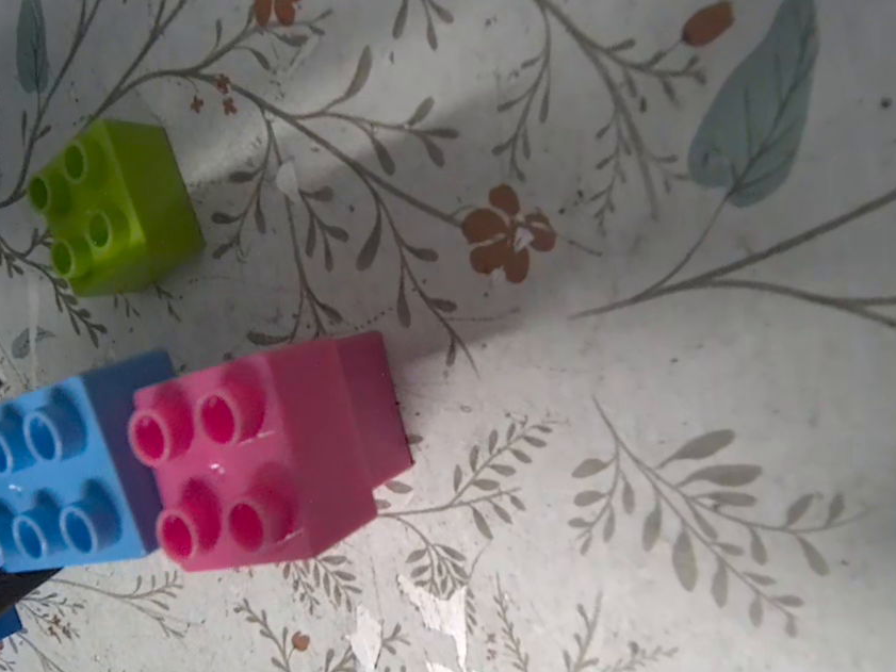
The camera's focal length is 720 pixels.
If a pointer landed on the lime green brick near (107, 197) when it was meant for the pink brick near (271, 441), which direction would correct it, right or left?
right
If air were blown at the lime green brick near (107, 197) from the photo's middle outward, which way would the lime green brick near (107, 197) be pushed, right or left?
left
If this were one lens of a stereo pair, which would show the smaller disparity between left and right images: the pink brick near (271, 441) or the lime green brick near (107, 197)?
the lime green brick
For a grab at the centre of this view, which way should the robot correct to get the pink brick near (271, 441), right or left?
left
